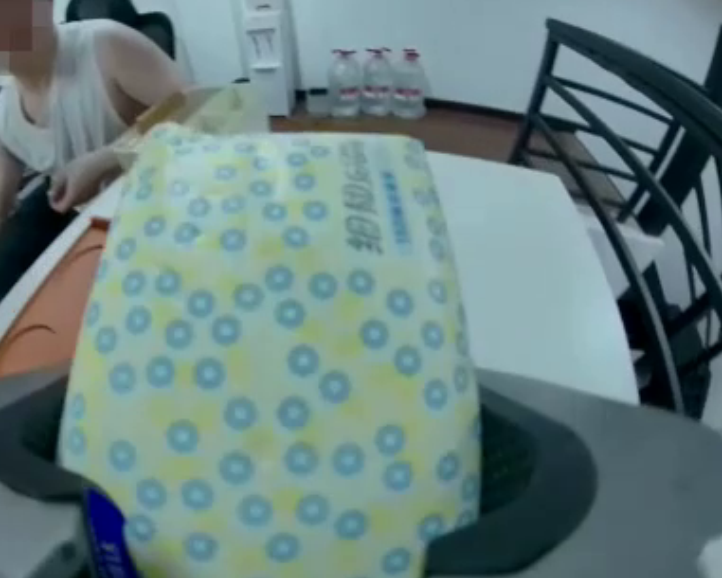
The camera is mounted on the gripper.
Question: Please give distance of the spot at pixel (469, 144) from the spot at pixel (264, 74). I need it in m.
Answer: 1.53 m.

Question: Estimate how far from the lens the spot at pixel (69, 349) is. I need it in m.
Answer: 0.16 m.

Question: Straight-line distance, the spot at pixel (234, 23) to the spot at pixel (69, 349)? I need it in m.
Answer: 2.46 m.

Question: Is the spot at pixel (234, 23) nearer to the camera than the spot at pixel (465, 224), or the other way round?
Answer: The spot at pixel (465, 224).

Question: By what amount is the spot at pixel (469, 144) deeper than the spot at pixel (171, 76)? I need it in m.
Answer: 1.47 m.

